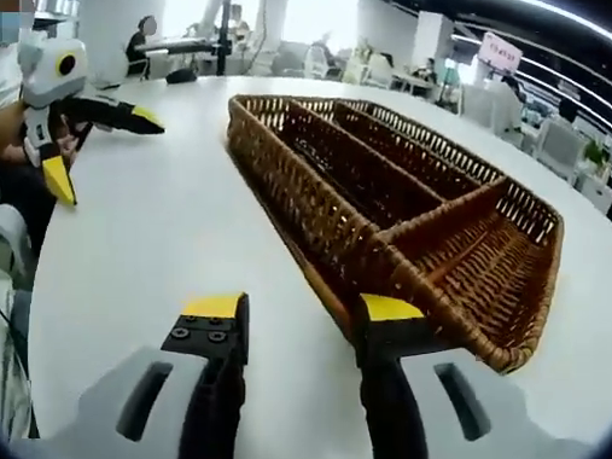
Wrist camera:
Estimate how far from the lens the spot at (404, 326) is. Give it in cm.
The depth is 8.3 centimeters.

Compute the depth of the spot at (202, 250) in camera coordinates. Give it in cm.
I'd say 15.7 centimeters.

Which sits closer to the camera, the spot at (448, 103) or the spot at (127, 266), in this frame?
the spot at (127, 266)

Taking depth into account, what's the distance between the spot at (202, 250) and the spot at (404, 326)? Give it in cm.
Estimated: 12.8 centimeters.

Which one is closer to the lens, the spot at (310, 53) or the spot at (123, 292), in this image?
The spot at (123, 292) is closer.

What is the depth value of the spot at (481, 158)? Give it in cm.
26.2 centimeters from the camera.

